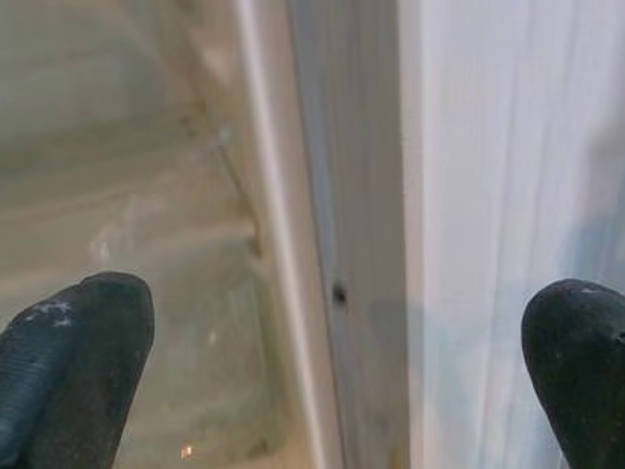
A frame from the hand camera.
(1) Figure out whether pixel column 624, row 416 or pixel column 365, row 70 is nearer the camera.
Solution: pixel column 624, row 416
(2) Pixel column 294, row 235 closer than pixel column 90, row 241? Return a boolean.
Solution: True
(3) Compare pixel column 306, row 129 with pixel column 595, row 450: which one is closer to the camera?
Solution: pixel column 595, row 450
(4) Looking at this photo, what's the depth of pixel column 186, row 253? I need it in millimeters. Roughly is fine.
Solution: 371
